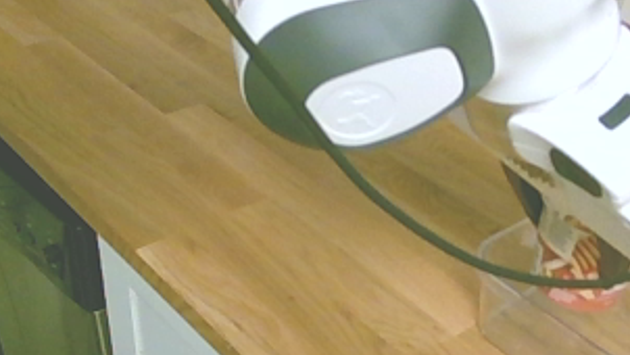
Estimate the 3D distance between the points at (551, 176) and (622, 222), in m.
0.057
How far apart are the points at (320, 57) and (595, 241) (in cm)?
25.4
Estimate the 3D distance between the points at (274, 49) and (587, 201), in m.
0.210
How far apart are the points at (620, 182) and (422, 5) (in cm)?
13.0
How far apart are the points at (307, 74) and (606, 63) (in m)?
0.150
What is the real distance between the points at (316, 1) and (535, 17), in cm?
9.4
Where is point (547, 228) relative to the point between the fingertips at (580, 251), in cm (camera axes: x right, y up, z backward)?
-2.1, 1.7, -1.2
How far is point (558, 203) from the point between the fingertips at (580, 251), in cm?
3.8
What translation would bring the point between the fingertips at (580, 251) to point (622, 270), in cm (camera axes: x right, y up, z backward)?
1.9, -1.2, 3.7
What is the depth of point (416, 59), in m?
0.335
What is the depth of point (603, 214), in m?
0.450
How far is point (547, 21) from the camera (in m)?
0.353
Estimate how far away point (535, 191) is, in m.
0.559
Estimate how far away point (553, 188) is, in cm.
48.8
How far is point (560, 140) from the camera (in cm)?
39.6
